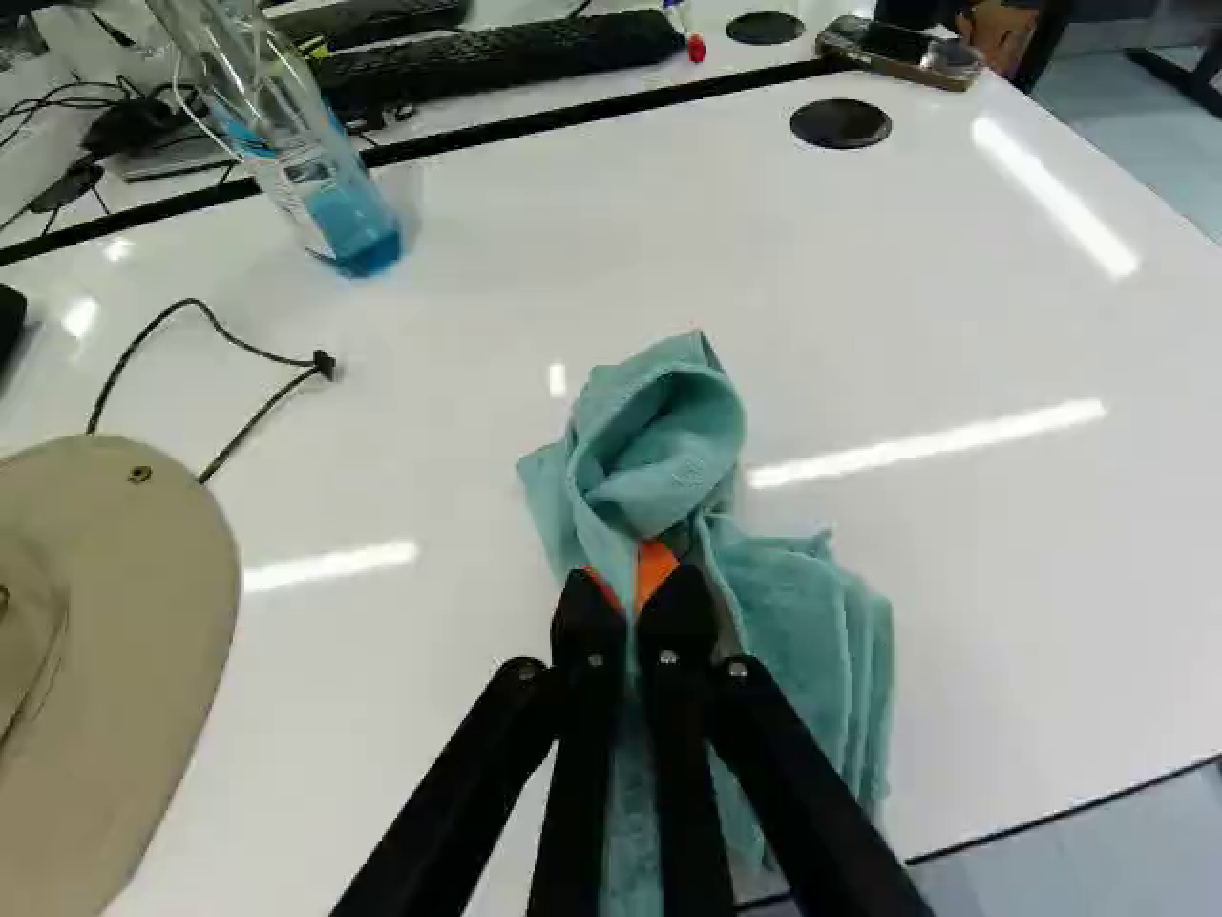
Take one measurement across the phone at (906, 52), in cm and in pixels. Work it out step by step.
Physical size ≈ 16.2 cm
Edges: (822, 33), (979, 70)
Size in pixels = √((979 - 822)² + (70 - 33)²) = 161 px
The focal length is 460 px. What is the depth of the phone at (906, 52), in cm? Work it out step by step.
Distance from the camera = focal length × physical size / size in pixels = 460 × 16.2 / 161 = 46.3 cm
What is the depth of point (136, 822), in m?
0.186
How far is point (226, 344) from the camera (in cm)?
34.0
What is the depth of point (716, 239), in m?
0.355
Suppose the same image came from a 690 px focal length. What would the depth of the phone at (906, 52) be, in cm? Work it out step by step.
Distance from the camera = focal length × physical size / size in pixels = 690 × 16.2 / 161 = 69.4 cm
